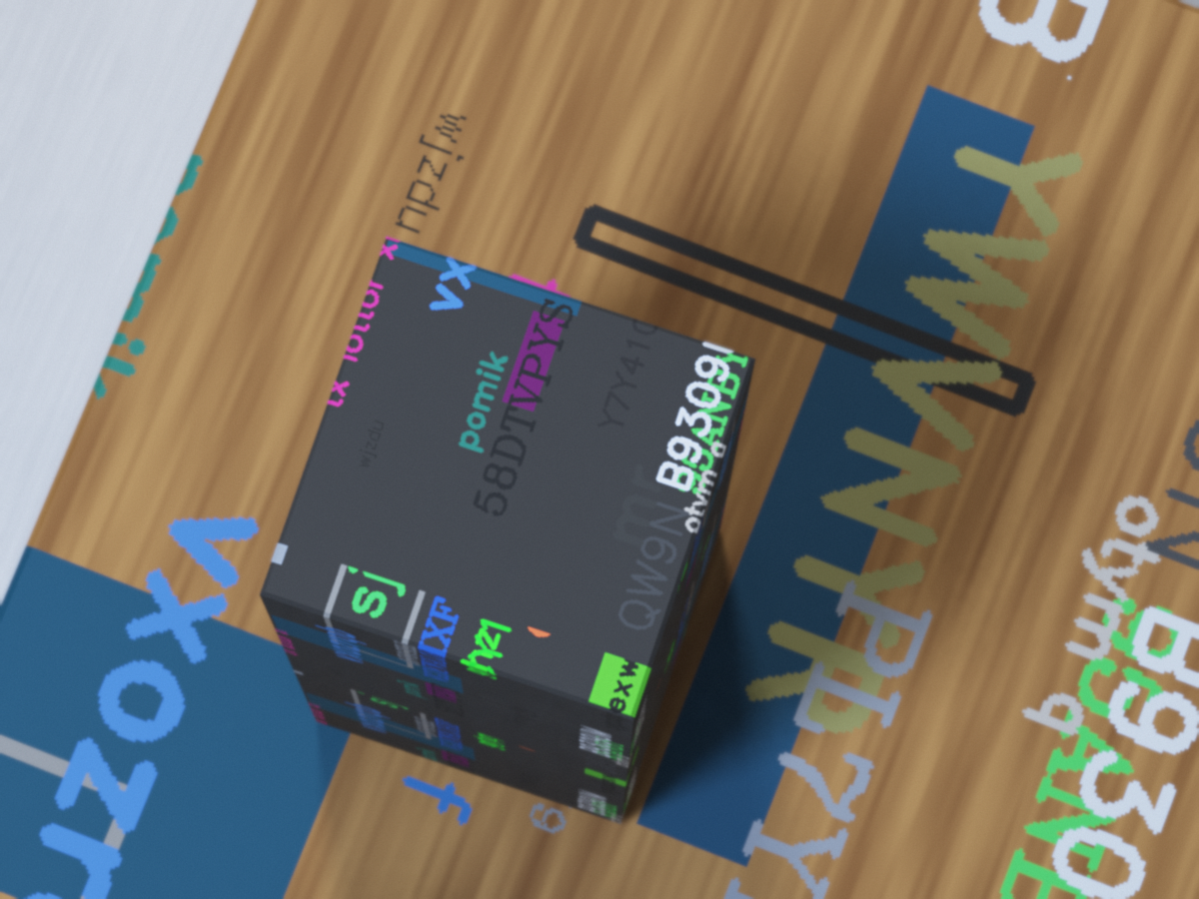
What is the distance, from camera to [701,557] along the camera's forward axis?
0.93 m

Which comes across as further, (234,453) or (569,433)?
(234,453)

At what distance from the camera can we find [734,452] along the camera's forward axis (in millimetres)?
915

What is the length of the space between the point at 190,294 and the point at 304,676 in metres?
0.13

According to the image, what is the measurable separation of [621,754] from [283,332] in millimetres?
190

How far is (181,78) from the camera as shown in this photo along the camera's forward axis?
6.204ft

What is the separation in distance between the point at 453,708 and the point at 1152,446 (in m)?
0.21

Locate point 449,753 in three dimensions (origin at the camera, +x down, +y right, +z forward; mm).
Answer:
(66, -33, 984)

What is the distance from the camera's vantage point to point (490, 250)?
103.3cm

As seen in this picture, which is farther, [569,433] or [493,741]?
[493,741]

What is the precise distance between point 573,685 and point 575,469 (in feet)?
0.13

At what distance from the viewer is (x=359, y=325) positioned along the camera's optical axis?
832mm

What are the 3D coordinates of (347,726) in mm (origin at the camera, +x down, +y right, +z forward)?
(61, -55, 1001)

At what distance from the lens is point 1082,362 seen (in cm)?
102.9

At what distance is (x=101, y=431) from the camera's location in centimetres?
102.5

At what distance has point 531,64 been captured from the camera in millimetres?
1041

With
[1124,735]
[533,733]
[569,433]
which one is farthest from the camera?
[1124,735]

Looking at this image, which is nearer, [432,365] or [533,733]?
[432,365]

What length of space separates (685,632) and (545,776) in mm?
68

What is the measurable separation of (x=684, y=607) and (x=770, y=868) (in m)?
0.10

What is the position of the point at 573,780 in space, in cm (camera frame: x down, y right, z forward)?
(6.9, -0.6, 95.3)

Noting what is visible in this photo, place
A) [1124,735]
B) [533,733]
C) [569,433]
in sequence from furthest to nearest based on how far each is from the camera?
[1124,735] → [533,733] → [569,433]

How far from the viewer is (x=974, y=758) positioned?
3.324 ft
